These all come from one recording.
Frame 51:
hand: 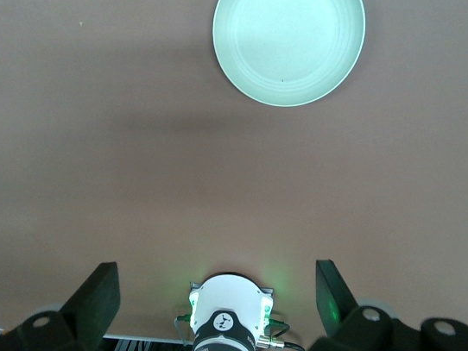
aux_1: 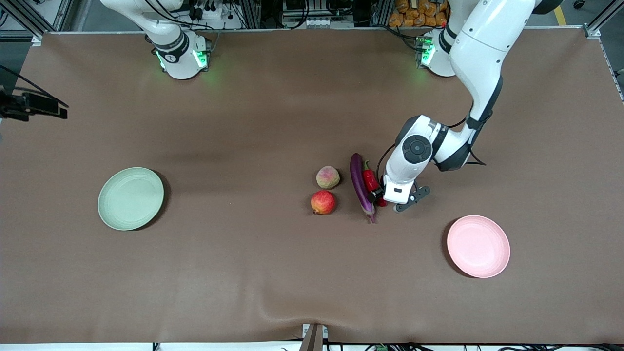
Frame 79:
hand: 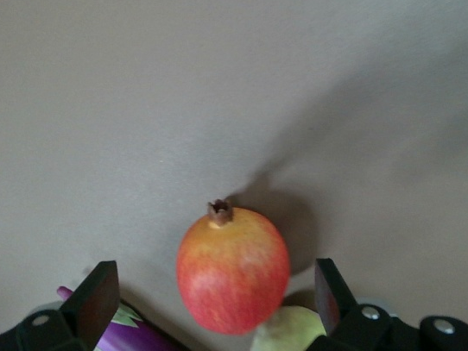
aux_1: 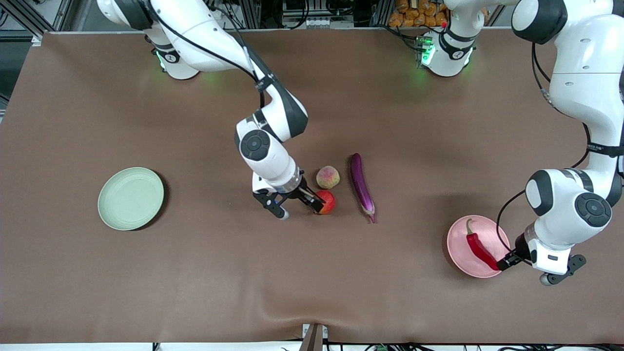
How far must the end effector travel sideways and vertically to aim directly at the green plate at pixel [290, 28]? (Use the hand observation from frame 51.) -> 9.2cm right / 19.7cm up
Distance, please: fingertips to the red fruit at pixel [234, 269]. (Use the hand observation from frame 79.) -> 2.3cm
